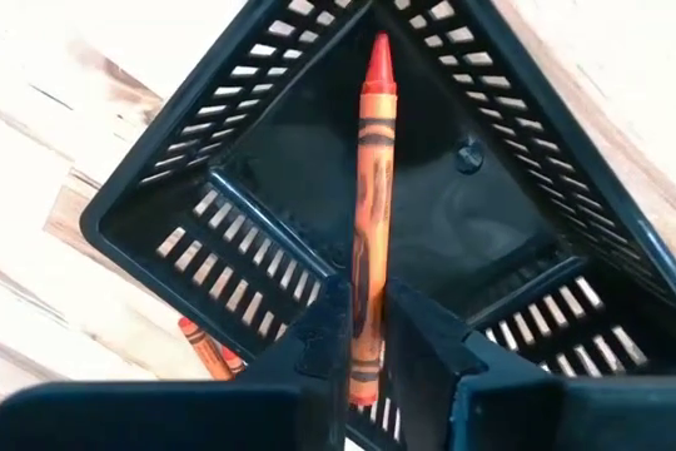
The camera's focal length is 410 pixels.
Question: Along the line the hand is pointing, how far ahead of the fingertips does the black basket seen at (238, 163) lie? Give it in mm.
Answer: approximately 57 mm

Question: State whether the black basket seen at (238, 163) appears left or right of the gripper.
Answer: left

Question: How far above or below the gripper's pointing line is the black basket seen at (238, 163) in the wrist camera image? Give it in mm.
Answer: up 23 mm

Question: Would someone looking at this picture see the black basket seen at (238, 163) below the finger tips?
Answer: no

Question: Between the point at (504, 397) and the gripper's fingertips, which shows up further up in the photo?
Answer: the gripper's fingertips

